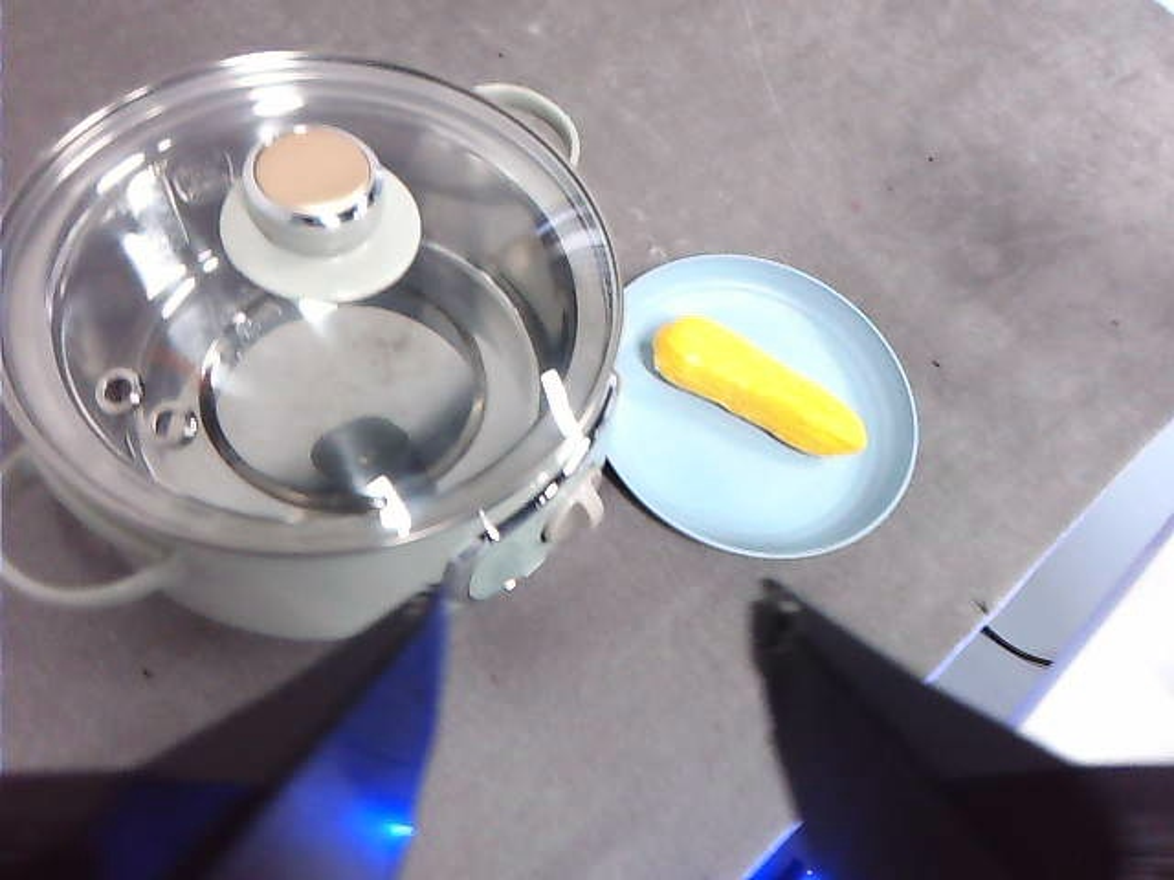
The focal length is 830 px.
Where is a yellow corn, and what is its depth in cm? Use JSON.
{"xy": [699, 356], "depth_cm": 47.1}
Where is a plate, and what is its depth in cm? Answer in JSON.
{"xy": [730, 486], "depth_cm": 47.5}
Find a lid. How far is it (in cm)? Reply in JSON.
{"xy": [312, 301], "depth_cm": 29.5}
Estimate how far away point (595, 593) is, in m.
0.441
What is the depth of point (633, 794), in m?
0.401
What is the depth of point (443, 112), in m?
0.385
